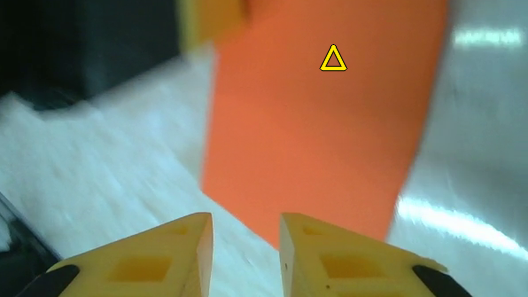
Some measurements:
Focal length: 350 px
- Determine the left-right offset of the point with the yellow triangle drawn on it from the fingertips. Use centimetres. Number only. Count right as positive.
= 3.2
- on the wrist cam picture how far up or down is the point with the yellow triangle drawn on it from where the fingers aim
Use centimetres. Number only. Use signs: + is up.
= 3.0
